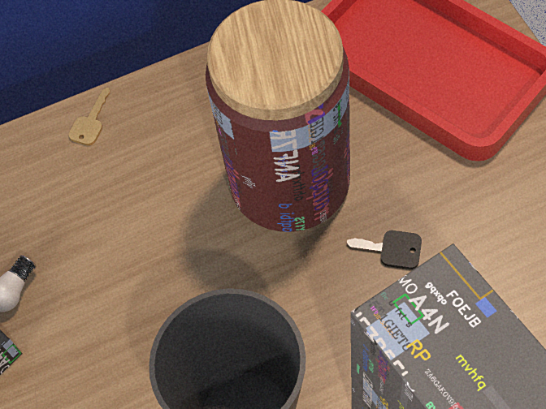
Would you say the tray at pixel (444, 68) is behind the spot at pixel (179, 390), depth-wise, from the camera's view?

yep

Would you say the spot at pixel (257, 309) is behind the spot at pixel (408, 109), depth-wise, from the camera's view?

nope

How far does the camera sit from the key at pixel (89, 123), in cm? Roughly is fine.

About 73 cm.

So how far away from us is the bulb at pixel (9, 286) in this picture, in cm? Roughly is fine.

That's 66 cm.

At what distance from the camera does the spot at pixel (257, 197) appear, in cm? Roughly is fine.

Around 64 cm.

